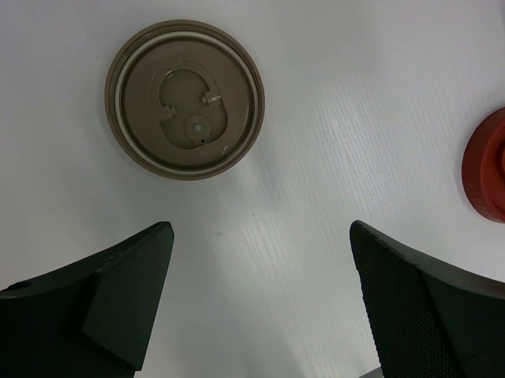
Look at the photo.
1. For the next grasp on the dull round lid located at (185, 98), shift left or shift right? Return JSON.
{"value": "left"}
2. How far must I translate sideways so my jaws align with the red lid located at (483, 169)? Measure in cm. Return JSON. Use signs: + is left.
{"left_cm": -20.0}
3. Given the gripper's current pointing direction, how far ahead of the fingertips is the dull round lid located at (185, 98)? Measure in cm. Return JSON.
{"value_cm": 12.6}
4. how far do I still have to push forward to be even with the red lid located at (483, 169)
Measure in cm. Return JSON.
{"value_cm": 10.9}
